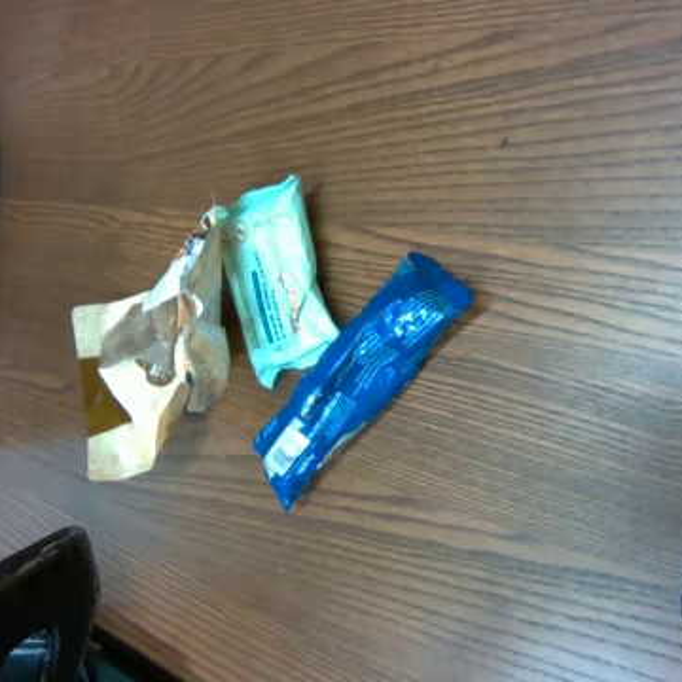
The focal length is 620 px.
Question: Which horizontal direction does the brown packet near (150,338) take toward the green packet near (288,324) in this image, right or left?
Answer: right

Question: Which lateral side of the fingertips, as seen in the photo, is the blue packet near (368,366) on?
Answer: left

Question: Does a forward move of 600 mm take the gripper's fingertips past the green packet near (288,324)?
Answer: yes

